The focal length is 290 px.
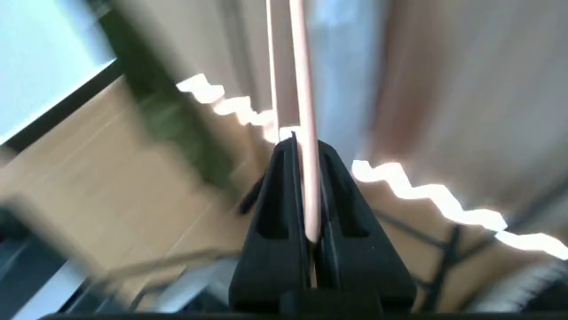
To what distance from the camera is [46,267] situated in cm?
43.7

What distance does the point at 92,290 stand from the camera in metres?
0.426

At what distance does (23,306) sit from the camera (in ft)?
1.343

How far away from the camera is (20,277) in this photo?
1.420 ft

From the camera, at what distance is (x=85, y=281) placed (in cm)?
42.5

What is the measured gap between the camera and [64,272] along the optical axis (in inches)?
16.95

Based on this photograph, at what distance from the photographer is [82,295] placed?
418 mm

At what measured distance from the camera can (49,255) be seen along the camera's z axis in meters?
0.447

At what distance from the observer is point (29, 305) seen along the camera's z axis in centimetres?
40.9
